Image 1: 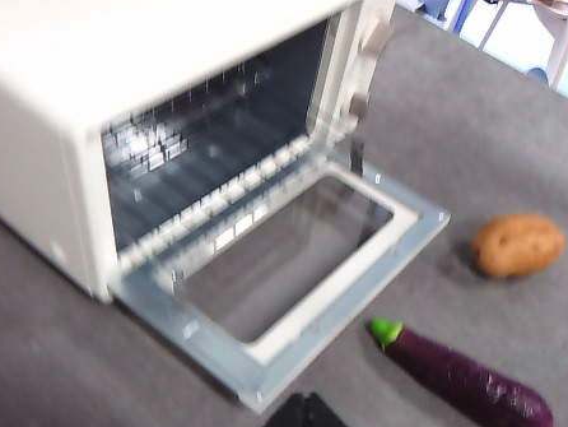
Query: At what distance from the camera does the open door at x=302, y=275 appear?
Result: ~55.6 cm.
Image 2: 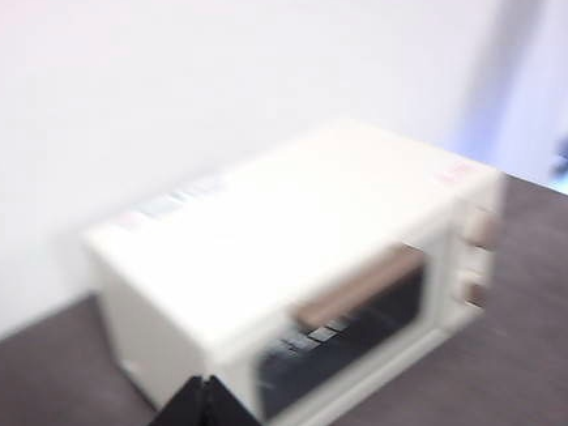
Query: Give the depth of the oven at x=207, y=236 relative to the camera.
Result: ~53.6 cm.
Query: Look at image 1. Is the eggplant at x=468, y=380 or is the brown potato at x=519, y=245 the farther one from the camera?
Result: The brown potato.
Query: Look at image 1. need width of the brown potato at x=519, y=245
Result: ~6.2 cm.
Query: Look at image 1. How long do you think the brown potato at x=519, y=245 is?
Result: ~9.1 cm.
